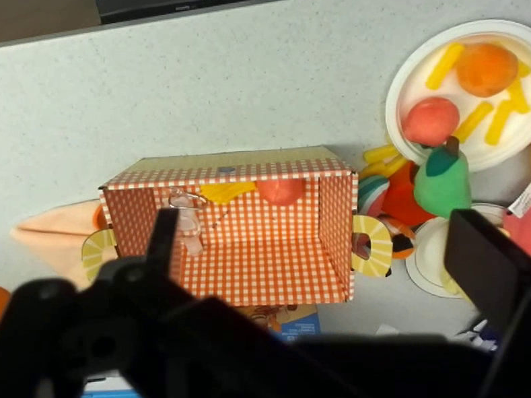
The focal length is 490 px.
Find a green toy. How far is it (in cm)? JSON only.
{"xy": [441, 186], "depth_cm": 52.0}
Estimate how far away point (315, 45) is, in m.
0.531
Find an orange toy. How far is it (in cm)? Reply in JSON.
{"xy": [485, 70], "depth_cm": 48.4}
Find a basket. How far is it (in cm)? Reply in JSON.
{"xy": [276, 260], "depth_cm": 62.4}
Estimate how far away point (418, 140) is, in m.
0.532
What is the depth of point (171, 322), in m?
0.092
